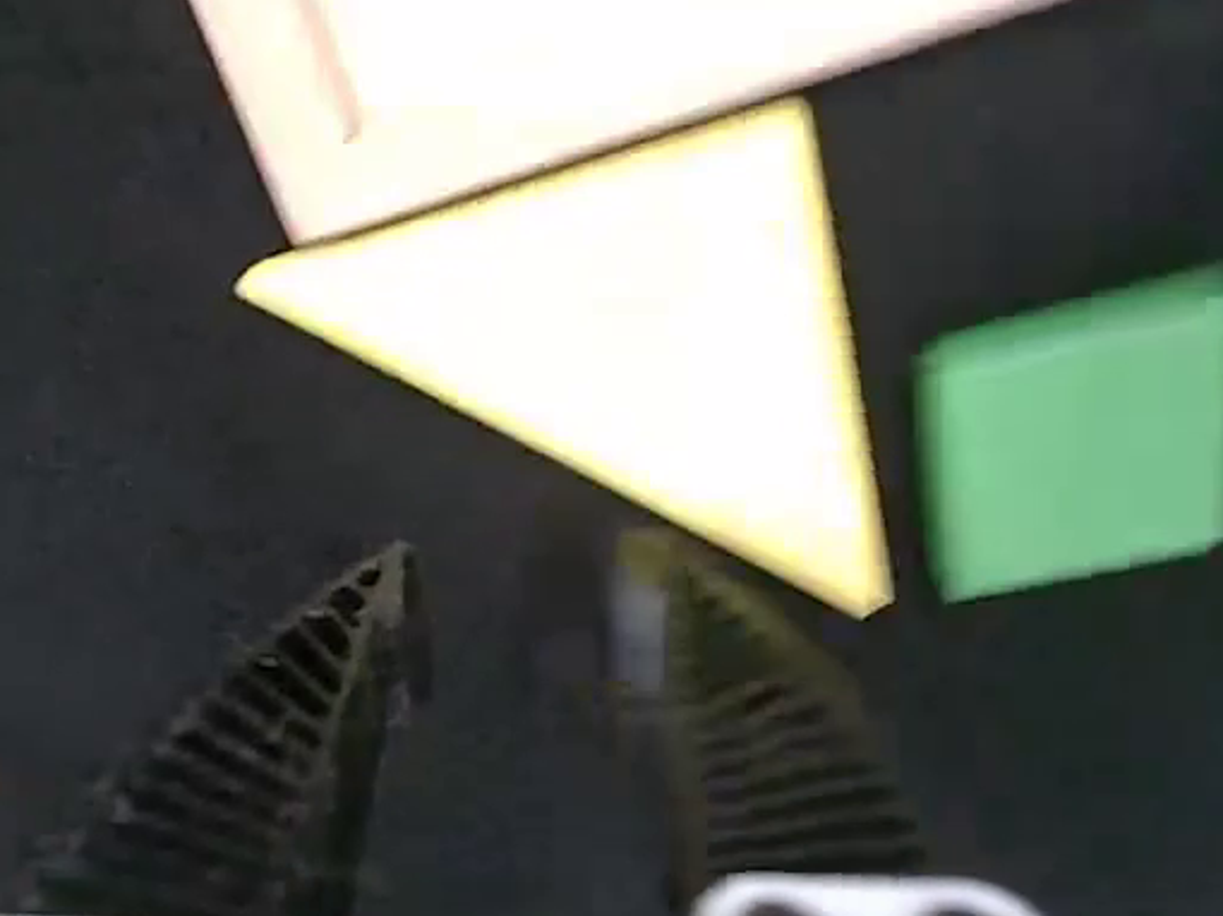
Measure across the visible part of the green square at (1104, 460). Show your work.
True size ≈ 3.8 cm
Opposite edges: (1069, 301), (1128, 566)
Size in pixels = √((1128 − 1069)² + (566 − 301)²) = 271 px
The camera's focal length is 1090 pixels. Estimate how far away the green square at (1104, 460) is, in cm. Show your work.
Depth = focal length × true size / size in pixels = 1090 × 3.8 / 271 = 15.3 cm
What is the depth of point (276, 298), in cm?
14.4
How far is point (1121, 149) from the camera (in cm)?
13.4
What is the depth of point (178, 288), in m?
0.14
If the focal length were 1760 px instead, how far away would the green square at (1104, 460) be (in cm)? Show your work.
Depth = focal length × true size / size in pixels = 1760 × 3.8 / 271 = 24.7 cm
